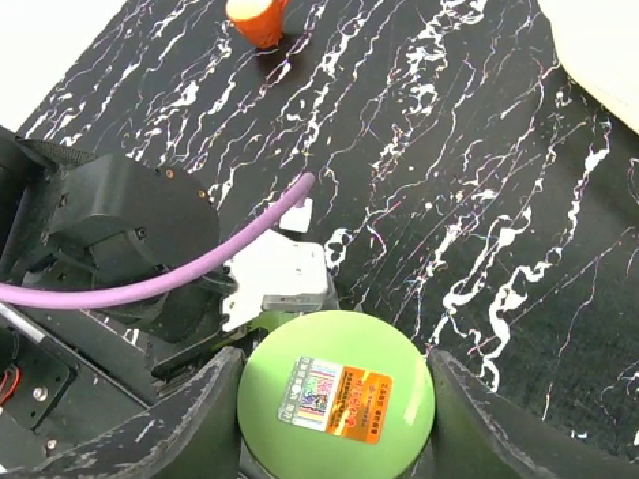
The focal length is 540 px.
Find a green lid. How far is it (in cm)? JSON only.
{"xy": [337, 403], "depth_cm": 12.8}
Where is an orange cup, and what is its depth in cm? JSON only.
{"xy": [255, 6], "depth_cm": 62.0}
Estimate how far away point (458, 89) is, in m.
0.558
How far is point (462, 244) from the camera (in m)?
0.484
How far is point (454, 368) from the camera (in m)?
0.127
